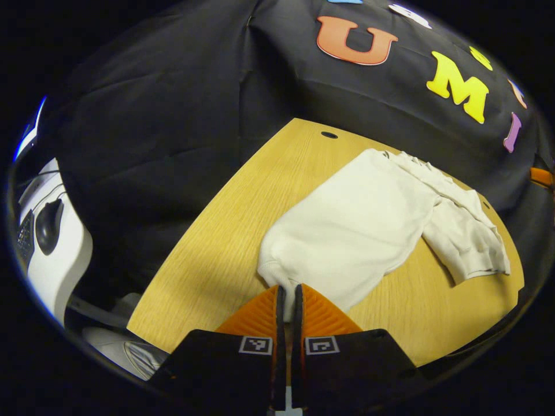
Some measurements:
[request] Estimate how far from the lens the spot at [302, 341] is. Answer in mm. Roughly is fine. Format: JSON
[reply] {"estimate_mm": 66}
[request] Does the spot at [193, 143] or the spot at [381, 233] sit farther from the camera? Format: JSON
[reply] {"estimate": "spot at [193, 143]"}
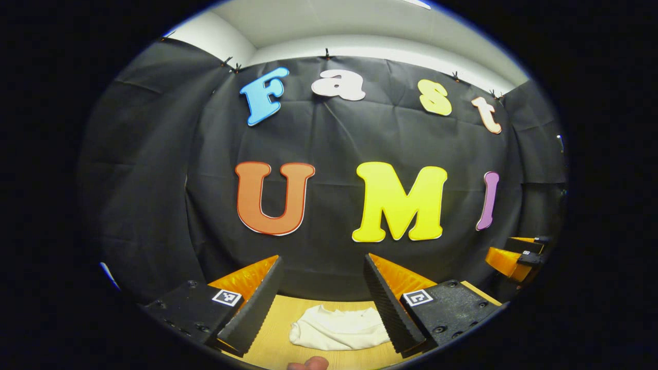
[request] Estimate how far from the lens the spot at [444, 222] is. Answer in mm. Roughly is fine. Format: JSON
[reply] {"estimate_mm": 475}
